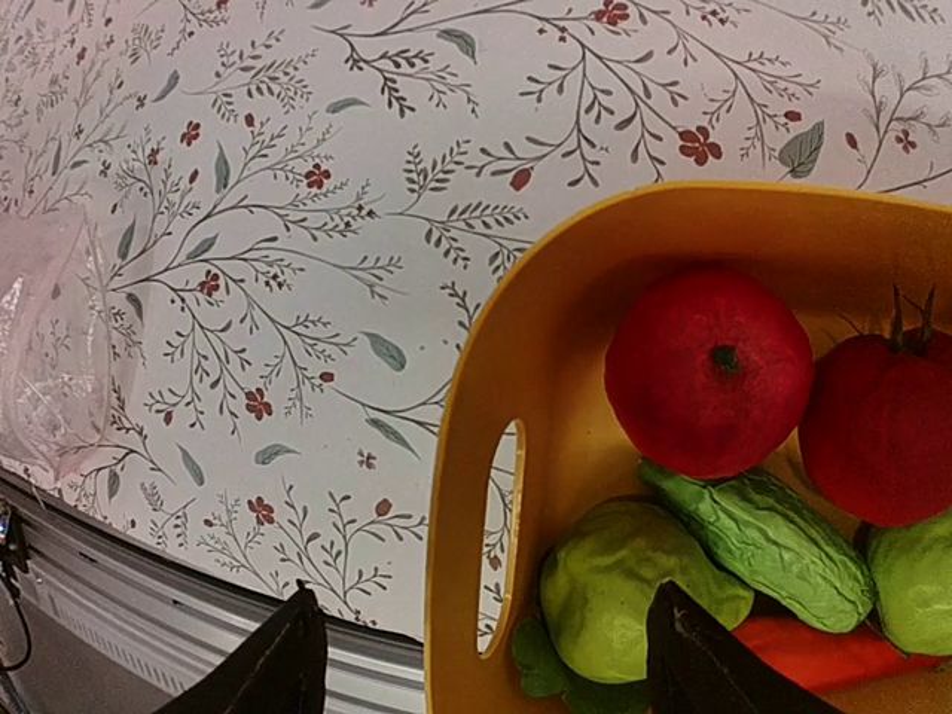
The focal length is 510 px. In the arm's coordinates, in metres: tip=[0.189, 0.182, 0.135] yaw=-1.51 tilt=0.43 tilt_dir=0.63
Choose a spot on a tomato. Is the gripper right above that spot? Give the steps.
Tomato: pixel (708, 360)
Going straight down, the gripper lands at: (539, 485)
Error right in the picture ~ 0.053 m
Error up in the picture ~ 0.045 m
Picture right, in the arm's axes = (cos(yaw), sin(yaw)) = (cos(-1.51), sin(-1.51)) = (0.061, -0.998)
Picture up, in the arm's axes = (-sin(yaw), cos(yaw)) = (0.998, 0.061)
Move = error right * picture right + error up * picture up = 0.053 * (0.061, -0.998) + 0.045 * (0.998, 0.061) = (0.048, -0.050) m
Goal = tip + move = (0.189, 0.182) + (0.048, -0.050) = (0.237, 0.132) m
Length of the move = sqrt(0.048**2 + (-0.050)**2) = 0.069 m
Lined up (within 0.02 m)? 0.069 >= 0.02, so no
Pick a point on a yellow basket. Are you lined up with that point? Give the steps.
Yellow basket: pixel (830, 252)
Going straight down, the gripper lands at: (539, 485)
Error right in the picture ~ 0.091 m
Error up in the picture ~ 0.077 m
Picture right, in the arm's axes = (cos(yaw), sin(yaw)) = (cos(-1.51), sin(-1.51)) = (0.061, -0.998)
Picture up, in the arm's axes = (-sin(yaw), cos(yaw)) = (0.998, 0.061)
Move = error right * picture right + error up * picture up = 0.091 * (0.061, -0.998) + 0.077 * (0.998, 0.061) = (0.082, -0.086) m
Goal = tip + move = (0.189, 0.182) + (0.082, -0.086) = (0.271, 0.096) m
Length of the move = sqrt(0.082**2 + (-0.086)**2) = 0.119 m
Lined up (within 0.02 m)? 0.119 >= 0.02, so no
